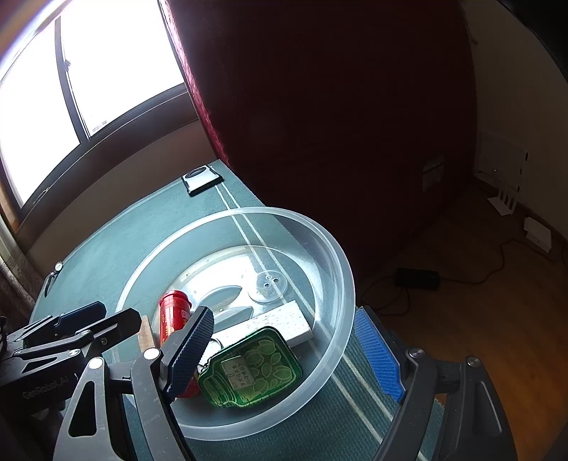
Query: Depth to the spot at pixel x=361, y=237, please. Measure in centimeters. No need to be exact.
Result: about 79cm
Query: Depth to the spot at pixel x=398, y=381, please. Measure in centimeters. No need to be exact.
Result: about 6cm
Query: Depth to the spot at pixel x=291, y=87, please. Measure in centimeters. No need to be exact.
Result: about 43cm
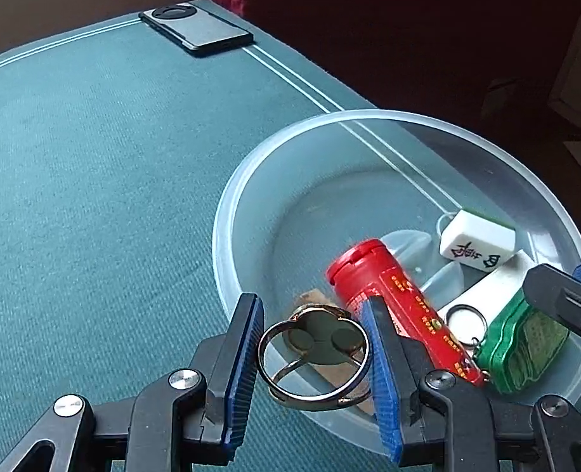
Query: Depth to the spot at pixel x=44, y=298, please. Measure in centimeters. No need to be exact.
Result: about 18cm
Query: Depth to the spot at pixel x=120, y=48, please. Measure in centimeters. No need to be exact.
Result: about 36cm
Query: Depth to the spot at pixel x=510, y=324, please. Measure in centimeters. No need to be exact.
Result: about 16cm
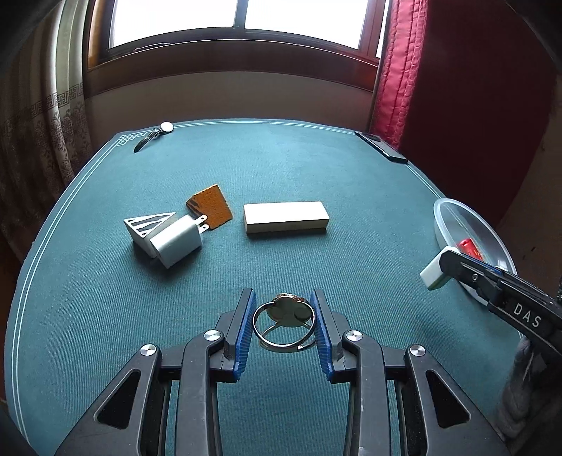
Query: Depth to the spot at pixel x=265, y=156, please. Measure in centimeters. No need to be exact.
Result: about 34cm
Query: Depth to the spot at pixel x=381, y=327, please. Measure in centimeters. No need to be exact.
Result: about 17cm
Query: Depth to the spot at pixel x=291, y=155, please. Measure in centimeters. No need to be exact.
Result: about 36cm
